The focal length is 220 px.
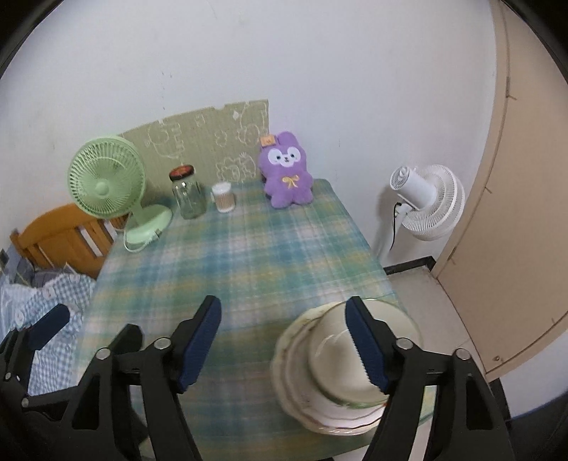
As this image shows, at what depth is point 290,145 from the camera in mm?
578

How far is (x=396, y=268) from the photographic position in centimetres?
124.6

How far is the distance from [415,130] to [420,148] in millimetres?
89

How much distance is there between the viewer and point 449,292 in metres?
1.091

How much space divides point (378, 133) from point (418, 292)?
101.6 centimetres

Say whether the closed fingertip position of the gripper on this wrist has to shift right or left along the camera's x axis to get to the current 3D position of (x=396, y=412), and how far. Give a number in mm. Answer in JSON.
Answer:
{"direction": "right", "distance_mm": 33}

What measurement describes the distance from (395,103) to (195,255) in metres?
0.778

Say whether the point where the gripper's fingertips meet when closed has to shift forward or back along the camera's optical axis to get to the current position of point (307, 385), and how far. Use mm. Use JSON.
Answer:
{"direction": "forward", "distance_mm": 93}

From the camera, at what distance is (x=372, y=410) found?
0.651 ft

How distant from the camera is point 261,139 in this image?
1.901 ft

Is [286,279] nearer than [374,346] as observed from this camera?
No

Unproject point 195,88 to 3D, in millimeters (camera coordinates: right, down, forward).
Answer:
(-240, -426, 458)

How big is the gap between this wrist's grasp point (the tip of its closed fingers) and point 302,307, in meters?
0.261

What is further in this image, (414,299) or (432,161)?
(414,299)

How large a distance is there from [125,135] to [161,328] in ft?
1.882

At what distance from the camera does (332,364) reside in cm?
18.7

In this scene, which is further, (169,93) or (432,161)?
(432,161)

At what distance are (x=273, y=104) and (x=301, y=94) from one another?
87mm

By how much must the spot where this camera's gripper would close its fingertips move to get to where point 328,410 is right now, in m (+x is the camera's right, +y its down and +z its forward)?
(0.055, 0.166, 0.074)

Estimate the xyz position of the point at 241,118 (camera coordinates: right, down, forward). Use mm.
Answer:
(-118, -359, 550)

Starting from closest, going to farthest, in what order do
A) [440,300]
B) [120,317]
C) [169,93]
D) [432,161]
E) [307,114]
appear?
[120,317] → [169,93] → [307,114] → [432,161] → [440,300]

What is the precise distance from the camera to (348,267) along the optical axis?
1.431ft

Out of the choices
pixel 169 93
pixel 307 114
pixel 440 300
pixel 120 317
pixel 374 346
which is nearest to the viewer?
pixel 374 346

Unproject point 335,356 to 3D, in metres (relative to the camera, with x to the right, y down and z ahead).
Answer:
(0.053, 0.113, 0.193)

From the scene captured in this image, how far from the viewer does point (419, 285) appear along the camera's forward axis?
3.929 feet

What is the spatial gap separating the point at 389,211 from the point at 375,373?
37.63 inches

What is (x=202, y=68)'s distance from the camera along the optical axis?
1.376ft
